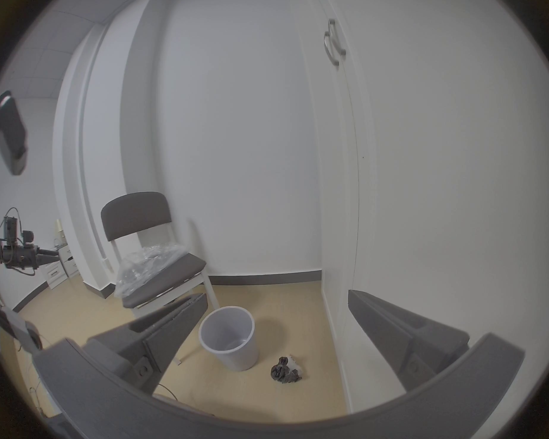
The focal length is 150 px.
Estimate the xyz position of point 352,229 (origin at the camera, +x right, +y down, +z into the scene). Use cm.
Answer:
(18.6, 2.4, 34.3)

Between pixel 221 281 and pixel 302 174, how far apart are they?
981 mm

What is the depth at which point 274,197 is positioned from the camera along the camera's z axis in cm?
90.4

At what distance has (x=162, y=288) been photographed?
1.551ft

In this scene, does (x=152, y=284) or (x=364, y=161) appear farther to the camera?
(x=152, y=284)

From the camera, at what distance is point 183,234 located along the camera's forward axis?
3.345ft

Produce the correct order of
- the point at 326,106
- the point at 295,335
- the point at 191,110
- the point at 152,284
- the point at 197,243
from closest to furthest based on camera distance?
the point at 326,106 < the point at 152,284 < the point at 295,335 < the point at 191,110 < the point at 197,243

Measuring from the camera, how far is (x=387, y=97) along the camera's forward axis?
13.9cm

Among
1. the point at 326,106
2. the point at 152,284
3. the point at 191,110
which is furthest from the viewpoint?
the point at 191,110

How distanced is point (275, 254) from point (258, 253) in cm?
12.0

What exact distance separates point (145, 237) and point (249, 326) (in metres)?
0.826

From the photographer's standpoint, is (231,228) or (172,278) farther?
(231,228)

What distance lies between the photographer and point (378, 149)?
196 millimetres

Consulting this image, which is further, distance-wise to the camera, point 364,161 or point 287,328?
point 287,328

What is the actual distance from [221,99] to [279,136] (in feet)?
1.409

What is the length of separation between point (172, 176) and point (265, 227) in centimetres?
72.3

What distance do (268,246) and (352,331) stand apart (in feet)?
2.373

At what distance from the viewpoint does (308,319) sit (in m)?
0.753

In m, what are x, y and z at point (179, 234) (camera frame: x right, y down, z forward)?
(-0.698, 0.111, 1.022)

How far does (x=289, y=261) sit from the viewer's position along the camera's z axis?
3.353ft

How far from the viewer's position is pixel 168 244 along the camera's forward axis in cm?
71.7

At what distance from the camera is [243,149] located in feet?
2.723

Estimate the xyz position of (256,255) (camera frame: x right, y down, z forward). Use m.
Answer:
(-0.125, 0.243, 1.023)
